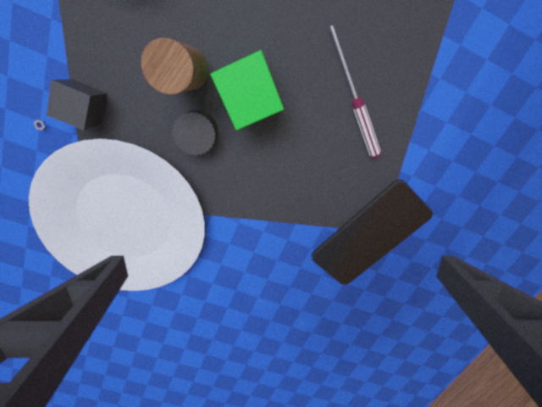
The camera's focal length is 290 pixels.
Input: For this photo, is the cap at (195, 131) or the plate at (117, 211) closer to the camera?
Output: The cap.
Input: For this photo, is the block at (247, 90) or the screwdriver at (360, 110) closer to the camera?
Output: The block.
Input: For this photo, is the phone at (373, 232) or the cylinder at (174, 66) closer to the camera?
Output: The cylinder.
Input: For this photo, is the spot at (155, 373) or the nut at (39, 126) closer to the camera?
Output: The nut at (39, 126).
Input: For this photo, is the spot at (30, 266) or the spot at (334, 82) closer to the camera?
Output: The spot at (334, 82).
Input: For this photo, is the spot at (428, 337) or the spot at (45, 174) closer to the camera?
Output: The spot at (45, 174).
